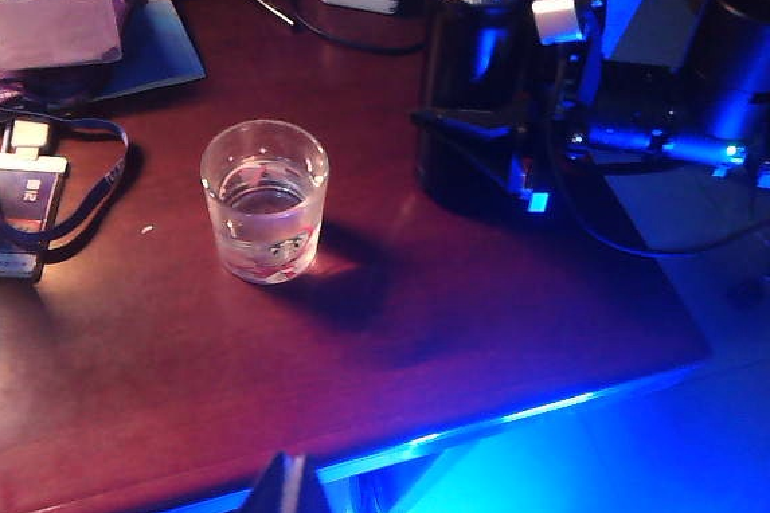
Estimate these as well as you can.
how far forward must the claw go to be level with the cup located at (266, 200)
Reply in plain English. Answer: Only counting the approach direction, the cup located at (266, 200) is forward of the fingertip plane by 31.9 cm.
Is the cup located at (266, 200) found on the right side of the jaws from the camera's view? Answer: nope
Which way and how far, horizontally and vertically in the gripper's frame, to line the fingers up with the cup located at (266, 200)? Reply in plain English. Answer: The alignment correction needed for the cup located at (266, 200) in the end effector's frame is 5.4 cm left and 11.7 cm down.
